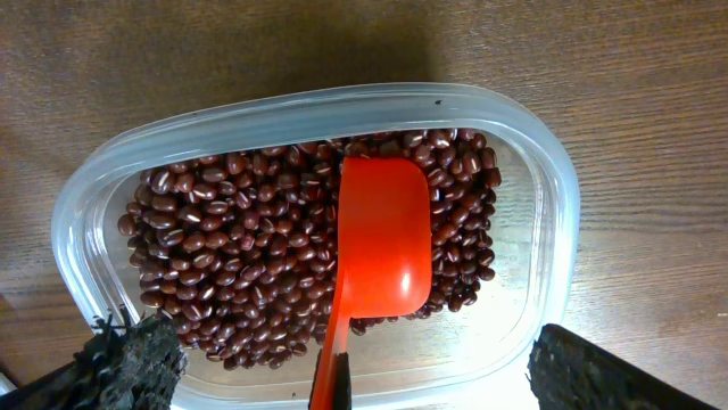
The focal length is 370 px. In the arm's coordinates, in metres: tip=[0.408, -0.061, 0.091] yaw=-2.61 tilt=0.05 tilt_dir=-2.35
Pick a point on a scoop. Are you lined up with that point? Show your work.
Scoop: at (385, 254)
Spot straight below the gripper: (357, 292)
Error right in the image ≈ 0.009 m
Error up in the image ≈ 0.012 m
Image right, in the arm's axes = (cos(yaw), sin(yaw)) = (cos(-2.61), sin(-2.61)) = (-0.862, -0.507)
Image up, in the arm's axes = (-sin(yaw), cos(yaw)) = (0.507, -0.862)
Move = error right × image right + error up × image up = 0.009 × (-0.862, -0.507) + 0.012 × (0.507, -0.862) = (-0.002, -0.015) m
Target = tip + move = (0.408, -0.061) + (-0.002, -0.015) = (0.406, -0.076) m
Length of the move = √((-0.002)² + (-0.015)²) = 0.015 m
Lined up (within 0.02 m)? 0.015 < 0.02, so yes
